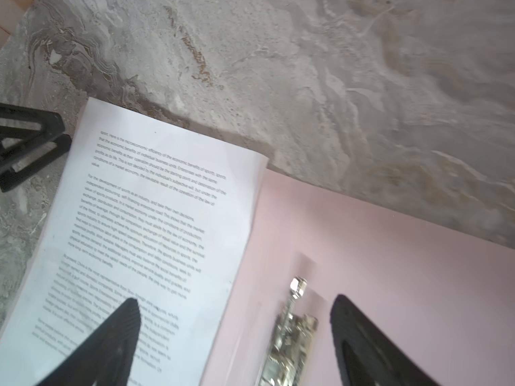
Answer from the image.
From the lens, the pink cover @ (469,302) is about 16.5 cm away.
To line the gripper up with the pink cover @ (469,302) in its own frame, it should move 17.5 cm to the right and 6.1 cm down.
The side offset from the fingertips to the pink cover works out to 17.5 cm to the right.
